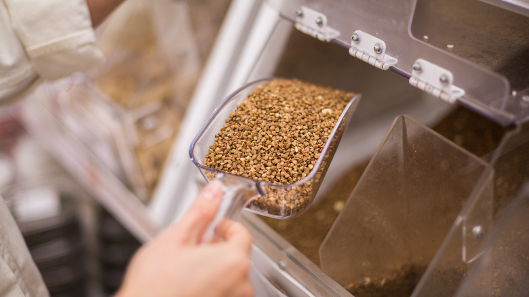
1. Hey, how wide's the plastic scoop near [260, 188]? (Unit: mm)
114 mm
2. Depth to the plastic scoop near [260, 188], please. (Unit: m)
0.43 m
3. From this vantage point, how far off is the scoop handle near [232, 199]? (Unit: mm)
411 mm
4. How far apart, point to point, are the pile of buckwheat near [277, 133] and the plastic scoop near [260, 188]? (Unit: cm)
7 cm
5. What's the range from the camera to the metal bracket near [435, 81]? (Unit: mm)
430 mm
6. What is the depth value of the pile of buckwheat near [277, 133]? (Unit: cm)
48 cm
